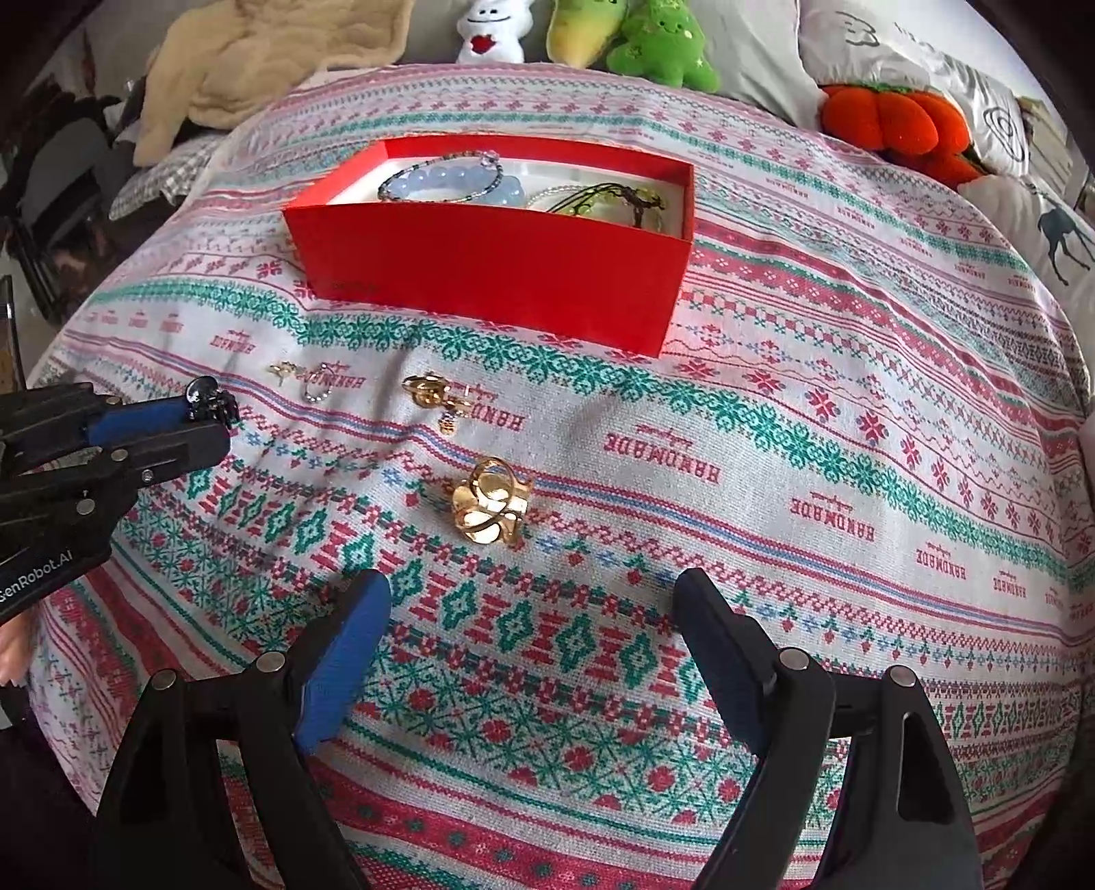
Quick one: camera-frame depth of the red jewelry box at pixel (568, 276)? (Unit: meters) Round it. Approx. 0.15 m
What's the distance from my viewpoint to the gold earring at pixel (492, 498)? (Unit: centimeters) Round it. Approx. 13 cm
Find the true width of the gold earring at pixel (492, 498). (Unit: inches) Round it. Approx. 1 in
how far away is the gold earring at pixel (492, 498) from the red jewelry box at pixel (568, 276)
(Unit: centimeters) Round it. Approx. 9 cm
